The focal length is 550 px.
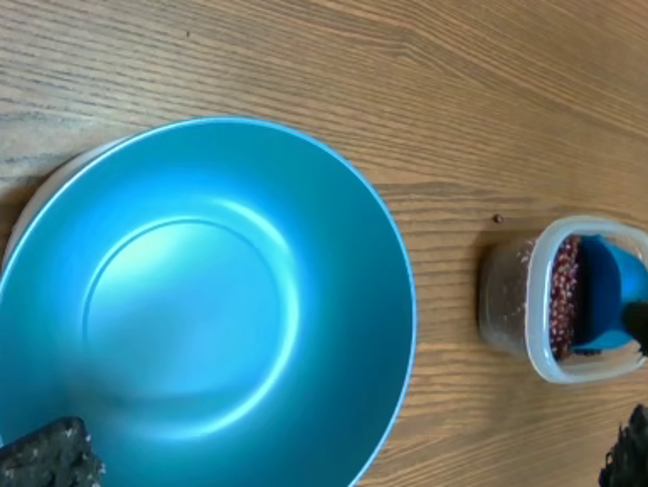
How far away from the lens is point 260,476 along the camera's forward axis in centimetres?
24.8

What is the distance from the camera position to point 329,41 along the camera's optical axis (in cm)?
34.6

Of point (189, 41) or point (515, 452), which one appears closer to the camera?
point (189, 41)

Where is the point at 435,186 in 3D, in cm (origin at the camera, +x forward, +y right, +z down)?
(39.6, 8.2, -4.2)

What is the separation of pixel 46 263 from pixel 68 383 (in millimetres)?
55

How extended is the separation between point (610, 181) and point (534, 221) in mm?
128

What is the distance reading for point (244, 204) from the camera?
267 millimetres

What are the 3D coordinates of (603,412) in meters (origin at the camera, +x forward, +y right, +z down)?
(0.525, 0.281, 0.170)

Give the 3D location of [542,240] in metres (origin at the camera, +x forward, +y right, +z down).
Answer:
(0.360, 0.148, -0.002)

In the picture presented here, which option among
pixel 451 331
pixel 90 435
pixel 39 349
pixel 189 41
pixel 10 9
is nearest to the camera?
pixel 39 349

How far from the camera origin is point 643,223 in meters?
0.562

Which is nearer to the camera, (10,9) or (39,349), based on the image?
(39,349)

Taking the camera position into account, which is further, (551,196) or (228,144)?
(551,196)

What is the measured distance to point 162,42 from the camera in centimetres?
29.2

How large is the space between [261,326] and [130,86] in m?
0.138

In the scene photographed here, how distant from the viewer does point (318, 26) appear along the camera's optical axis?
1.123 ft

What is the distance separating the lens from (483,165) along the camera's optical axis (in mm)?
424

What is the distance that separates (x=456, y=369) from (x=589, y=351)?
10.3cm

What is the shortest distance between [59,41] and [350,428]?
0.746ft

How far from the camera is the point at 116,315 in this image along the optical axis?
9.73 inches

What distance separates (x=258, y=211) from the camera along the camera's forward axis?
0.884 ft

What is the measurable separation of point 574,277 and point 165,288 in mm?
292

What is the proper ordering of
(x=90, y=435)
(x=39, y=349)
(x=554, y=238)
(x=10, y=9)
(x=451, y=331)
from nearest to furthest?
(x=39, y=349) → (x=90, y=435) → (x=10, y=9) → (x=554, y=238) → (x=451, y=331)
